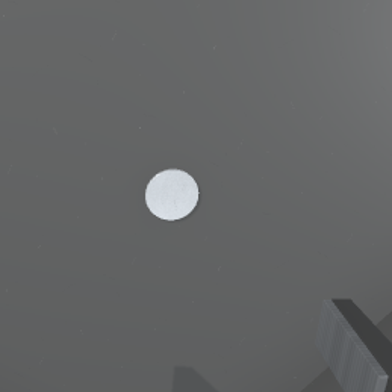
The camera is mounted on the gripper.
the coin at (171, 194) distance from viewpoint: 24.7 cm
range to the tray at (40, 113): 22.7 cm
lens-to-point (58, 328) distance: 26.1 cm
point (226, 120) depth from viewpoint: 24.3 cm
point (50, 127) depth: 22.9 cm
